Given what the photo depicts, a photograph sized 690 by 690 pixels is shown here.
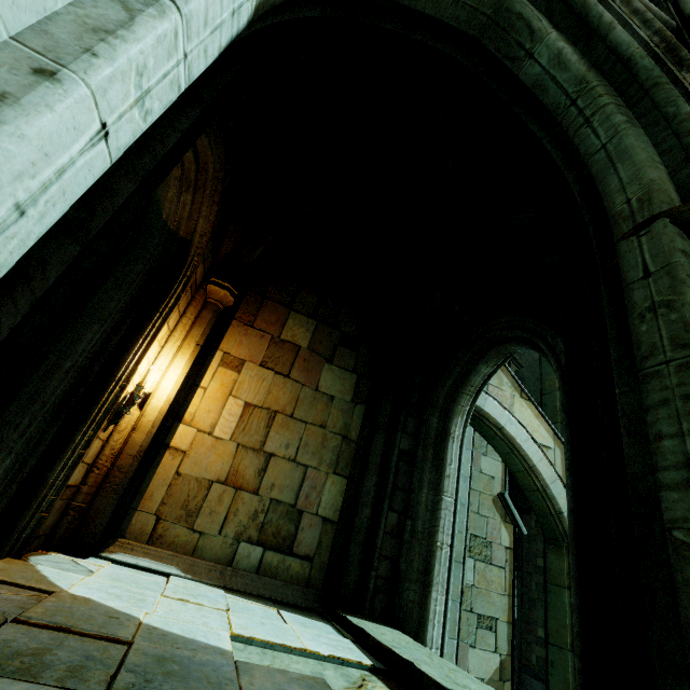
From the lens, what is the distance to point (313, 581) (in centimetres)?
578

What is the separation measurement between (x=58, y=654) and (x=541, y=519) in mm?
8265

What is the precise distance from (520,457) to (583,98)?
6934 mm

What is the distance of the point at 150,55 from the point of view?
1.08m

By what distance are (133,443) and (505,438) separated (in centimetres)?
712

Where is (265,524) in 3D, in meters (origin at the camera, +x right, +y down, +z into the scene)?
(-1.34, 3.05, 5.86)

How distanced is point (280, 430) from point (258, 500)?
4.09ft

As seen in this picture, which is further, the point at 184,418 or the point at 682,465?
the point at 184,418

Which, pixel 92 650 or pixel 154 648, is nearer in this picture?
pixel 92 650

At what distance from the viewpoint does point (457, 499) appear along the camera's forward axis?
20.1 ft

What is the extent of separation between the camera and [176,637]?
2.88 meters

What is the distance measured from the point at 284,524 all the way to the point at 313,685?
135 inches

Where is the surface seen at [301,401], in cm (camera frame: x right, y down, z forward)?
(-87, 113, 690)

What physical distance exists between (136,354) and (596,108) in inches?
219

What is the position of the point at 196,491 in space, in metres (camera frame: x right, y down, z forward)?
(-2.44, 2.41, 5.69)

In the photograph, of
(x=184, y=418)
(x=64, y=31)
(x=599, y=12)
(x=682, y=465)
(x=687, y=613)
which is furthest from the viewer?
(x=184, y=418)

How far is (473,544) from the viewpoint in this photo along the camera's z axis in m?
10.7

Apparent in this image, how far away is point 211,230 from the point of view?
5.57m

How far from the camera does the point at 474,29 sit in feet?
8.59

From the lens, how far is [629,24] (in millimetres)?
2354

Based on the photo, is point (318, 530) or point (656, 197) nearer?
point (656, 197)

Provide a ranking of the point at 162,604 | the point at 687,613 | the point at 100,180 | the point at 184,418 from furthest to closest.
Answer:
1. the point at 184,418
2. the point at 162,604
3. the point at 100,180
4. the point at 687,613

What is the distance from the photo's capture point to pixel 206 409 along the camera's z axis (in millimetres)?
6227
